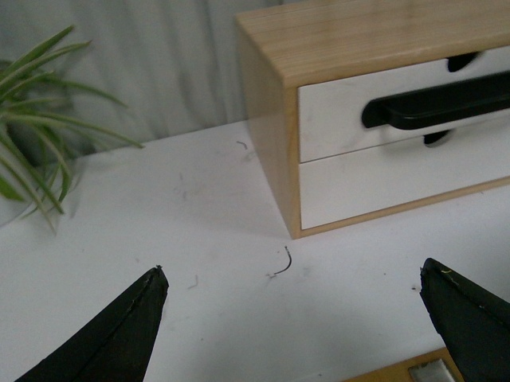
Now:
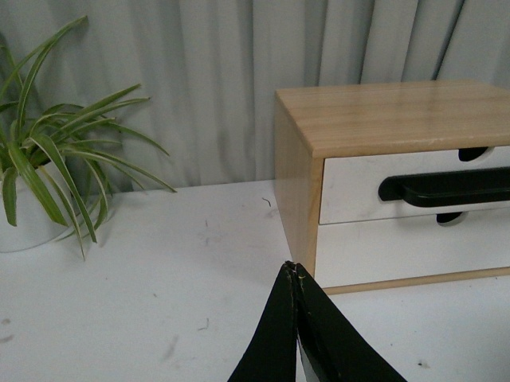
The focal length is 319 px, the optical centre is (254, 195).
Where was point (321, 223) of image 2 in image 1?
[302, 161]
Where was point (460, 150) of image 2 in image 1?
[449, 58]
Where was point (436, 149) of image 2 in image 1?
[422, 60]
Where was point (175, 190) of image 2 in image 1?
[142, 145]
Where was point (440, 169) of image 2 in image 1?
[427, 83]
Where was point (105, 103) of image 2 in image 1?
[37, 53]
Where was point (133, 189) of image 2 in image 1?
[95, 150]
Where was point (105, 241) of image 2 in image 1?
[75, 211]
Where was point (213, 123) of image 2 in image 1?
[170, 64]
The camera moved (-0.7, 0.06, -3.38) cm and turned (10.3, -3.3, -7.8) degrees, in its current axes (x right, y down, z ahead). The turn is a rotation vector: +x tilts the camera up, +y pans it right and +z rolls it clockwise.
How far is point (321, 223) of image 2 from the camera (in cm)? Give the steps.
Same point in image 1: (302, 161)
Lens distortion: small
Corrected for the turn = (302, 161) rotated by (-10.3, 3.3, 7.8) degrees = (321, 226)
Shift in y = 226 − 223 = 3 px, too small to triangulate
Depth by eye ≈ 34.8 cm
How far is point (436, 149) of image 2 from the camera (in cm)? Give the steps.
Same point in image 1: (422, 60)
Lens distortion: small
Corrected for the turn = (422, 60) rotated by (-10.3, 3.3, 7.8) degrees = (450, 144)
Shift in x = 450 − 436 = 14 px
Pixels from centre = 450 − 254 = 196 px
Depth = (focal length × move right − pixels from centre × move ahead) / shift = (319 × (-0.7) − 196 × (-3.38)) / 14 = (-223.3 − (-662.48)) / 14 = 439.18 / 14 = 31.4 cm
